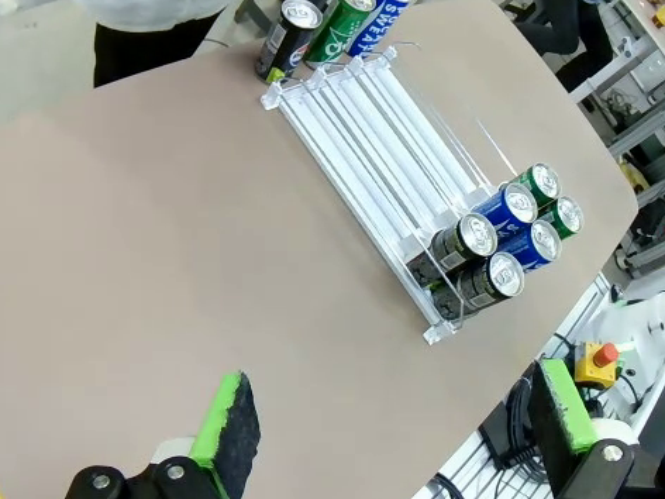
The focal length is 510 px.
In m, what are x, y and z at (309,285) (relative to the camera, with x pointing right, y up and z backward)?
(-0.026, -0.041, -0.576)

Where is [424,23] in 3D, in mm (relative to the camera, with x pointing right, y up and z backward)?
(167, 415, -864)

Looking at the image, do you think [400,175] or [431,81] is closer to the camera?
[400,175]

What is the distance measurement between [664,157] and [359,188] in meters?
2.34

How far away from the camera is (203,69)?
616 millimetres

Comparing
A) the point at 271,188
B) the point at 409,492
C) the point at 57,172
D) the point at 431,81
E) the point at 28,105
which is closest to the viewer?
the point at 57,172

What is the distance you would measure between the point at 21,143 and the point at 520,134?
31.03 inches

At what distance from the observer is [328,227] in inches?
24.20

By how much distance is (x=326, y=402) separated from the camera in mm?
533

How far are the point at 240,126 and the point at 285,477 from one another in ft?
1.34

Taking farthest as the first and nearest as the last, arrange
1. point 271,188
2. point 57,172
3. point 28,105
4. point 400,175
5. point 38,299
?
point 28,105 → point 400,175 → point 271,188 → point 57,172 → point 38,299

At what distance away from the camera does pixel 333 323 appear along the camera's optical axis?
0.57 m

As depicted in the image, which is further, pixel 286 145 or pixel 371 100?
pixel 371 100

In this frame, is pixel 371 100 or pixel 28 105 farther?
pixel 28 105

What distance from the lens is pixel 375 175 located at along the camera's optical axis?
0.67m

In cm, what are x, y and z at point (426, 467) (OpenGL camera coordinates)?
(10.7, -25.5, -55.3)

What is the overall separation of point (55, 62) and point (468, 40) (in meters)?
1.35

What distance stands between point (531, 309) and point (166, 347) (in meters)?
0.51

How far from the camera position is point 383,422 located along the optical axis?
1.816ft

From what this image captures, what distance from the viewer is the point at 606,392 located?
36.17 inches

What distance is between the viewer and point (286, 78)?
65.2 cm

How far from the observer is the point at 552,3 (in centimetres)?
211.3

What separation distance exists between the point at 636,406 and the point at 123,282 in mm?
1037
